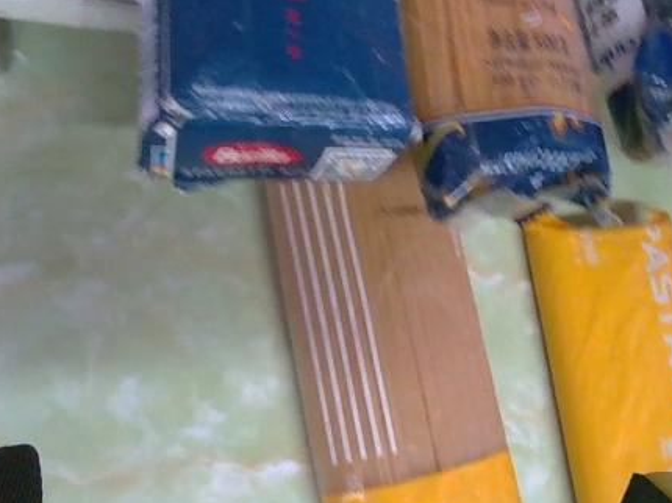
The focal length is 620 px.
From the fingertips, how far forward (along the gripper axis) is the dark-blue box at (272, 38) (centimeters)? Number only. 9.6
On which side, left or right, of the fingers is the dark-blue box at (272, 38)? left
